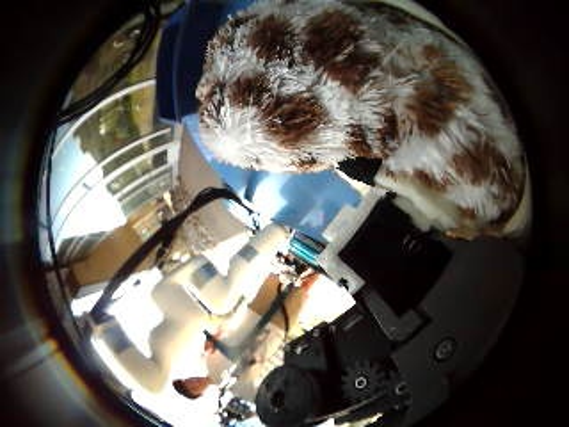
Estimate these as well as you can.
Q: whats closer to the camera point (201, 161) or point (187, 264)
A: point (187, 264)
Q: Along the viewing direction, how far away is point (290, 322)? No need to be exact.
A: about 0.72 meters
Q: Pick the farther one: point (306, 205) or point (244, 264).
A: point (244, 264)
Q: How far is point (255, 265) from me, looking through this camera? No need to be exact.
A: about 0.37 meters
Q: So how far away from us is point (246, 285) in this picture? No need to be exact.
A: about 0.34 meters
